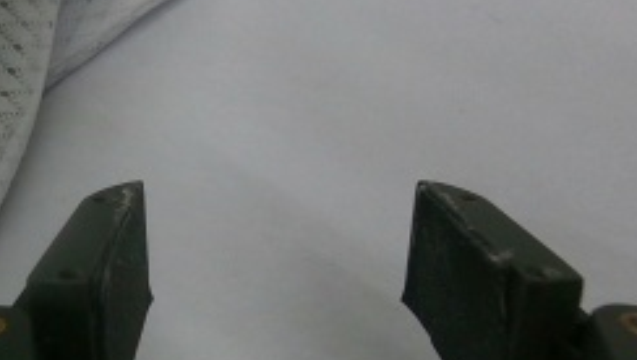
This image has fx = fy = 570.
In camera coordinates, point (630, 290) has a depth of 13.4 centimetres.
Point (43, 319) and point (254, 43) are 12.5 centimetres apart.
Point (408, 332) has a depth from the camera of 13.2 centimetres.
